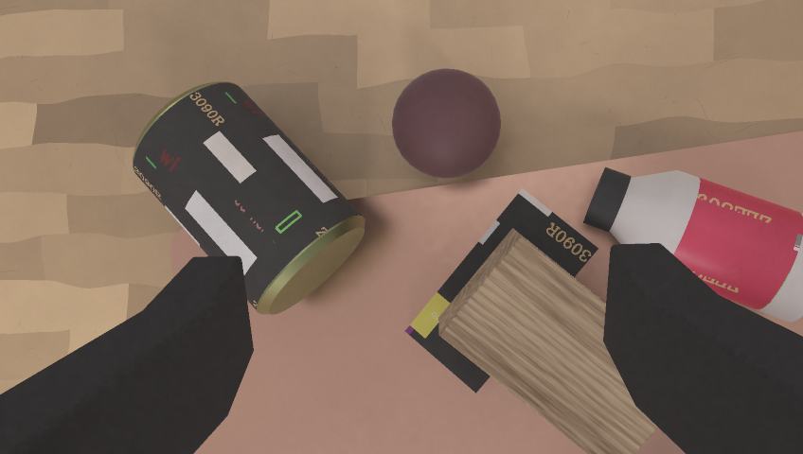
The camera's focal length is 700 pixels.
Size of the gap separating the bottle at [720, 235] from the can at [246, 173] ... 11.3 cm
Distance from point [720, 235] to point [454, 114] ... 13.4 cm
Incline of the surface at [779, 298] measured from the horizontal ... 43 deg
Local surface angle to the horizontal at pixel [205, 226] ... 31 deg
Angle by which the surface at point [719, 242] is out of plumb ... 83 deg
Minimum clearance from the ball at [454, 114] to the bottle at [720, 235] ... 5.5 cm
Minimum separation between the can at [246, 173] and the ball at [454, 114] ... 3.7 cm
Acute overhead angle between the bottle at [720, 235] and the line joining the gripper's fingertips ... 23 deg
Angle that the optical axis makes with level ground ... 78 deg
